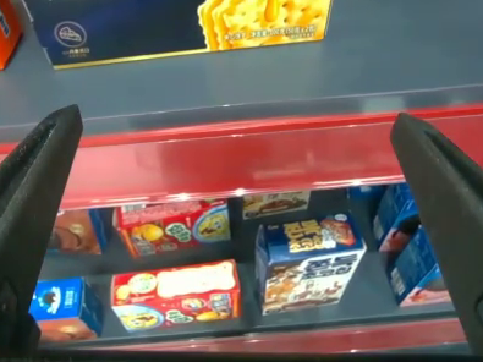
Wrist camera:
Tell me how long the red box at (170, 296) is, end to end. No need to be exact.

0.14 m

